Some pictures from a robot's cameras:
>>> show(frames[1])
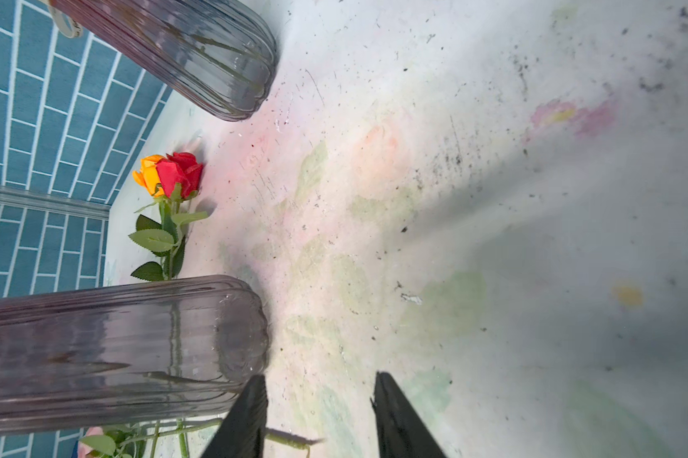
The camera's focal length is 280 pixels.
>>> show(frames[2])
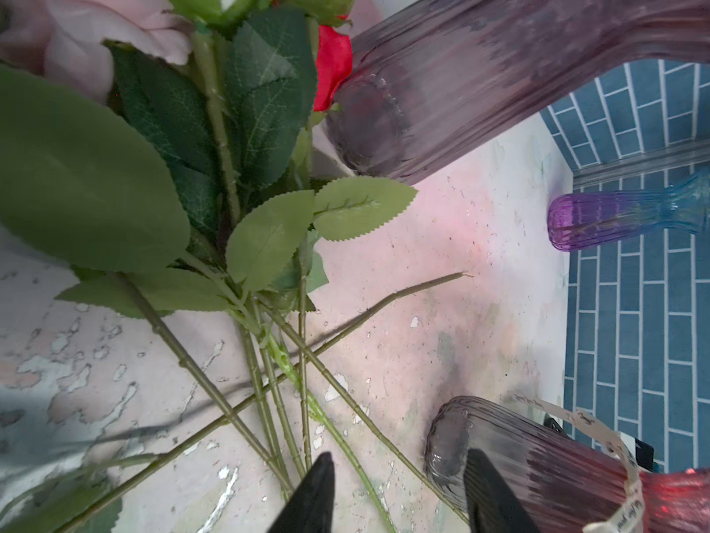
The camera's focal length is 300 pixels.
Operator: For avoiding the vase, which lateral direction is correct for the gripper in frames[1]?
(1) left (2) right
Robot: (2) right
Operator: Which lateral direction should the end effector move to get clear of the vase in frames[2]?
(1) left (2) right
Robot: (1) left
